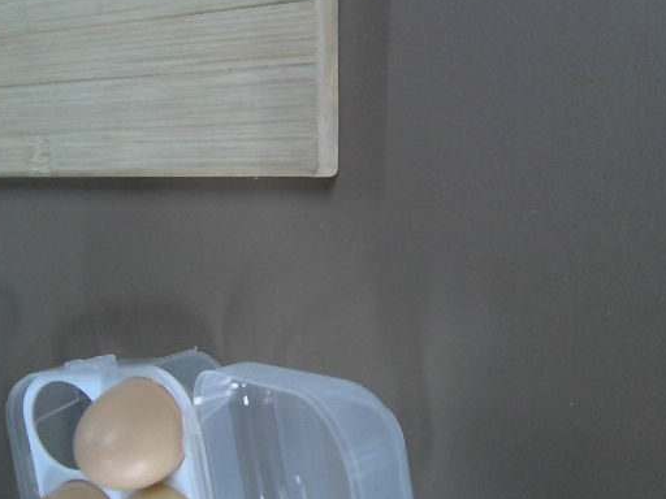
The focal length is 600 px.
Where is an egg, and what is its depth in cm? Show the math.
Location: (128, 434)
Opposite edges: (74, 437), (181, 430)
Span in the image = sqrt((181 - 74)**2 + (437 - 430)**2) = 107 px
Actual span ~ 4.4 cm
Distance from the camera = focal length * actual span / span in the image = 600 * 4.4 / 107 = 24.7 cm
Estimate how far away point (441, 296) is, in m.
0.232
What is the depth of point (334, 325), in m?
0.251
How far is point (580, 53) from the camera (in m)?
0.204
